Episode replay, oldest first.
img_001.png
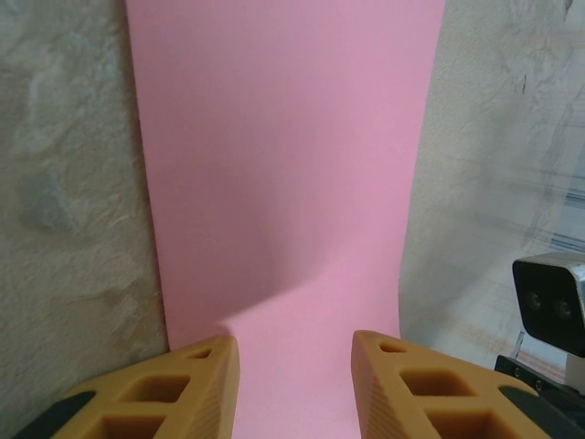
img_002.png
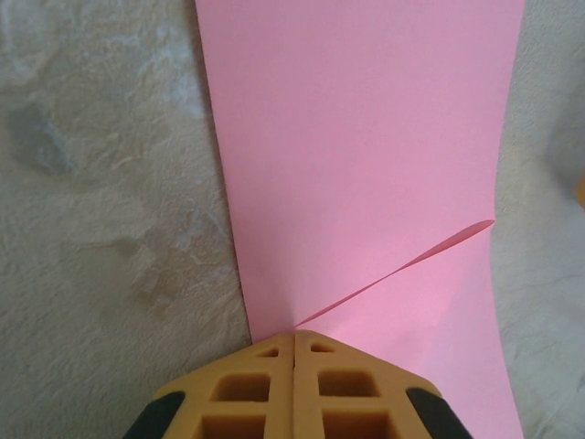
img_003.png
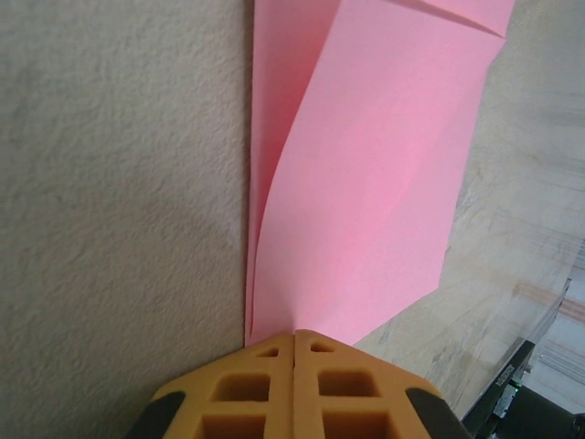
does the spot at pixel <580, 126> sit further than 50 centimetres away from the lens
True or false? False
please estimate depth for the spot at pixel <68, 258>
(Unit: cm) 5.0
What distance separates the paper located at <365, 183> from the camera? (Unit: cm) 9.4
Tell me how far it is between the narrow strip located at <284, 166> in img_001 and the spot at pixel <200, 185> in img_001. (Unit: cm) 2.4
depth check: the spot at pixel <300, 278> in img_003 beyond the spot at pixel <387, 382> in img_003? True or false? True
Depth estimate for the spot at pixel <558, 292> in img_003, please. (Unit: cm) 49.9
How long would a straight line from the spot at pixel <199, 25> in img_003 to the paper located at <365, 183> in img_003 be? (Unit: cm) 5.7
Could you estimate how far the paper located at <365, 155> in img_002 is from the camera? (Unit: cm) 9.0
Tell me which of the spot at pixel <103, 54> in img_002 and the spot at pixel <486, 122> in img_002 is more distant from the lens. spot at pixel <486, 122> in img_002
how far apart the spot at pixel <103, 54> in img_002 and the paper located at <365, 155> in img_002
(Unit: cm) 6.0
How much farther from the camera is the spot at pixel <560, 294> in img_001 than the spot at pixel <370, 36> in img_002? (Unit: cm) 8.5
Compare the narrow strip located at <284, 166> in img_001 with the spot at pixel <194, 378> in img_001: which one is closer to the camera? spot at pixel <194, 378> in img_001
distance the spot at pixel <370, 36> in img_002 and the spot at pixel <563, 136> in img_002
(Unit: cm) 11.1
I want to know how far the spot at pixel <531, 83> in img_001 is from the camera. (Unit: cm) 22.4
